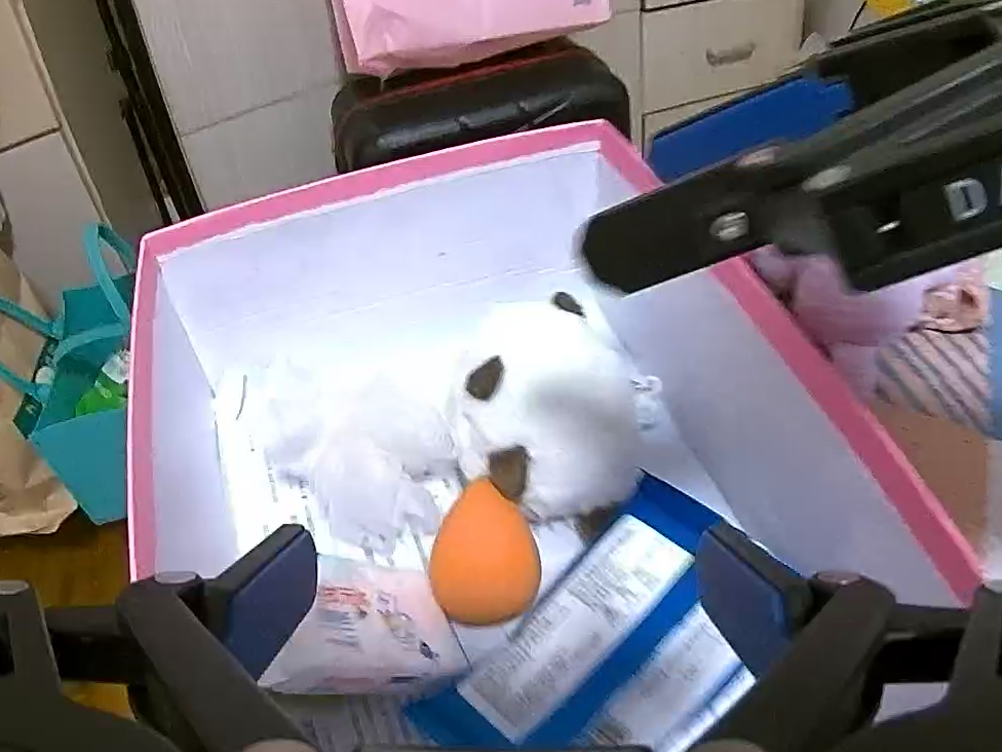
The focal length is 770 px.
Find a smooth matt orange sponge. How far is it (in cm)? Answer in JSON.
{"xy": [486, 563], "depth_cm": 26.0}
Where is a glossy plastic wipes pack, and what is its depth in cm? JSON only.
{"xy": [378, 640], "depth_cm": 22.9}
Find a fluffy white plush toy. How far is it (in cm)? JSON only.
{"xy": [563, 414], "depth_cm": 27.3}
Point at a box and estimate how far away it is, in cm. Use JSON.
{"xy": [799, 352], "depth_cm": 22.8}
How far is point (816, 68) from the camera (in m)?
0.178
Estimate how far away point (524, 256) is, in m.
0.359
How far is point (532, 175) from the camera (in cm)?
33.2
